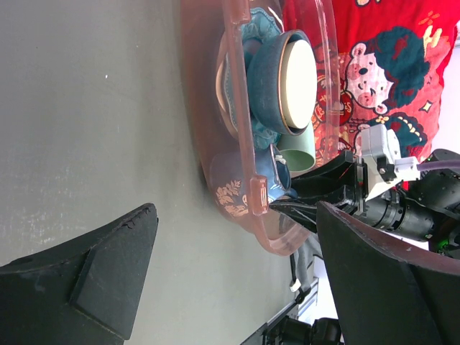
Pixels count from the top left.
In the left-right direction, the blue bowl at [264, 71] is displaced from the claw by 34mm to the right.
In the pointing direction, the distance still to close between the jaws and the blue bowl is 234mm.
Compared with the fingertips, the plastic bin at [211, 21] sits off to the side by 32mm to the left.
